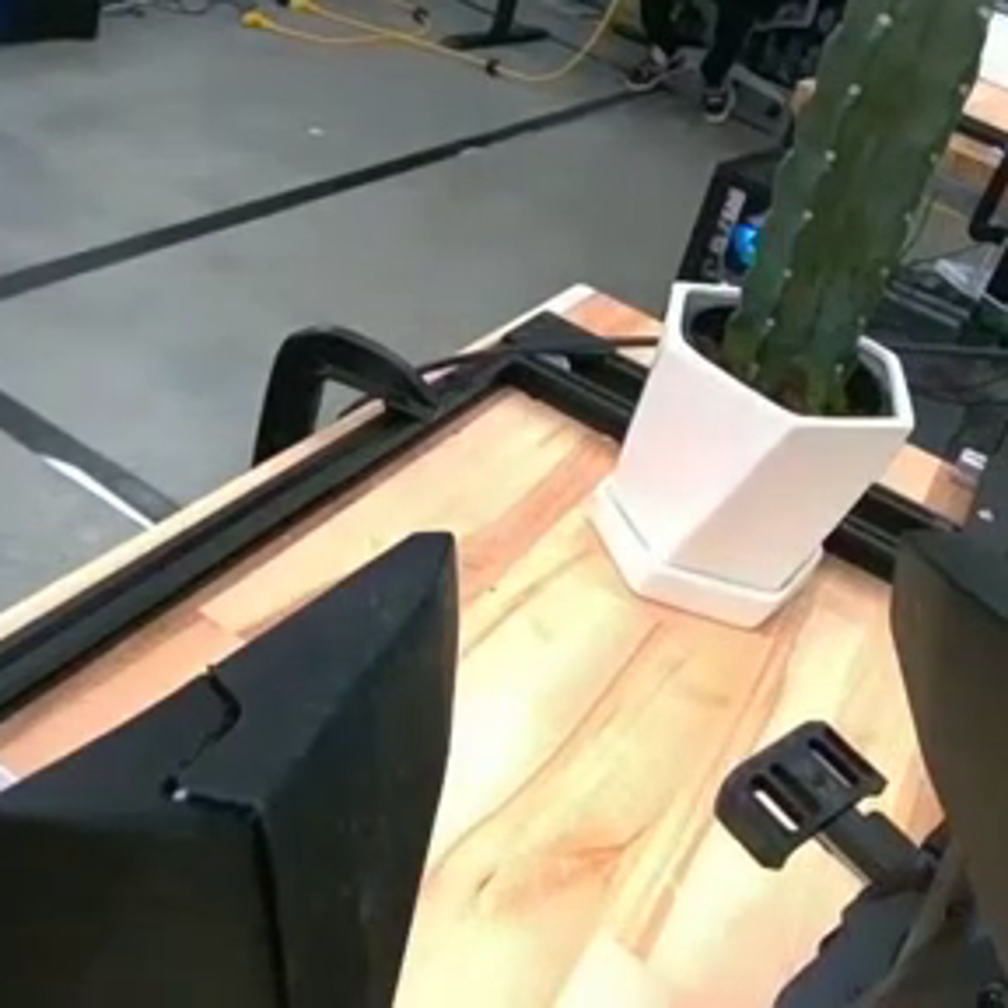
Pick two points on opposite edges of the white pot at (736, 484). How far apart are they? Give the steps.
Actual size ≈ 11.7 cm
Opposite edges: (636, 423), (853, 502)
Size in the image = sqrt((853 - 636)^2 + (502 - 423)^2) = 231 px
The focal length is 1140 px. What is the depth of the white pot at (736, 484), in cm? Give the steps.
Depth = focal length * actual size / size in the image = 1140 * 11.7 / 231 = 57.7 cm
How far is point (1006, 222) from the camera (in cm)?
181.0
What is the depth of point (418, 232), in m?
3.051
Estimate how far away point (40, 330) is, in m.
2.178
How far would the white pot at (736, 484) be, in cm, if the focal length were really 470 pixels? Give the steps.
Depth = focal length * actual size / size in the image = 470 * 11.7 / 231 = 23.8 cm
